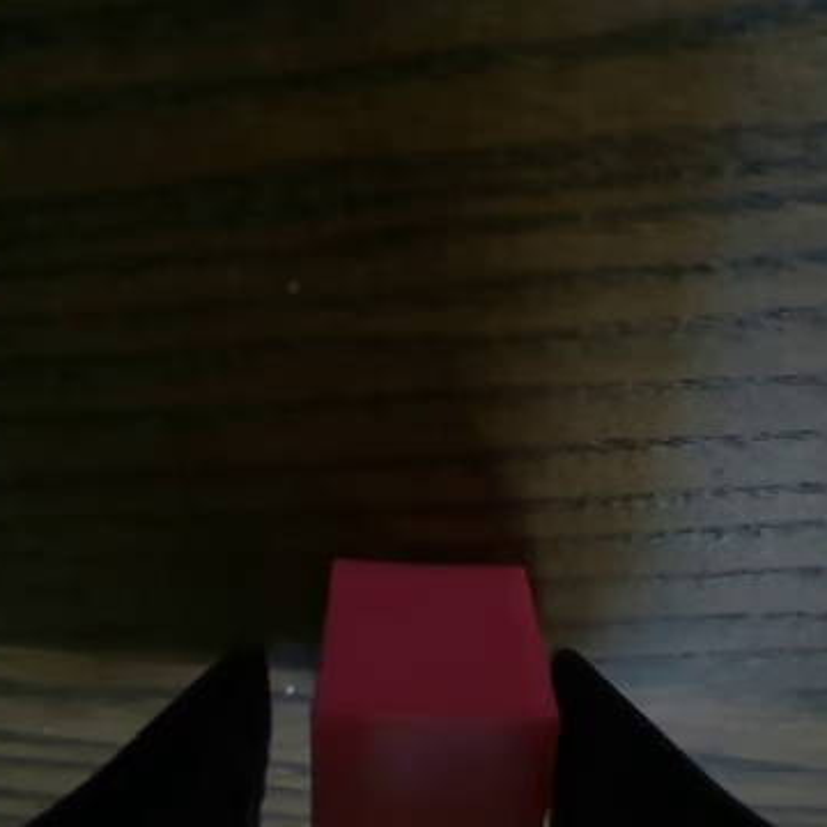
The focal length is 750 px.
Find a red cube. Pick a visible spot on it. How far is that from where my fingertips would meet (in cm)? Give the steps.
Where the fingertips would meet: at (396, 690), depth ≈ 9.6 cm
Red cube: at (435, 704), depth ≈ 7.5 cm
Forward = object depth − fingertip depth = 7.5 − 9.6 = -2.1 cm
Right of the fingertips ≈ 0.4 cm
Down from the fingertips ≈ -0.6 cm
Total distance = √(forward² + right² + down²) = √((-2.1)² + 0.4² + (-0.6)²) = 2.2 cm
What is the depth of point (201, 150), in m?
0.082
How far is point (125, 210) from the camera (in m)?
0.084
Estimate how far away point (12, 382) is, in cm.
9.2
